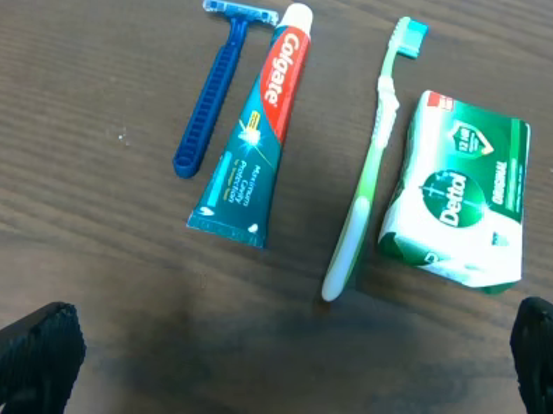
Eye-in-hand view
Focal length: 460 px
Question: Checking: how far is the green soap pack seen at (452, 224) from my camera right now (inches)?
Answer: 7.4 in

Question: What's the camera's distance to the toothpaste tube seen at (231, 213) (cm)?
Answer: 20.3 cm

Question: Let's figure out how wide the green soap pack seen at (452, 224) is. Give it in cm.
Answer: 5.2 cm

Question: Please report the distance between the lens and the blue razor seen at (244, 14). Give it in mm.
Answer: 271 mm

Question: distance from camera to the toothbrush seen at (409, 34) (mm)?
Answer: 277 mm

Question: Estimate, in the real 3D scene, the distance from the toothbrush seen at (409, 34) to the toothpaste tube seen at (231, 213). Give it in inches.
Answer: 6.3 in

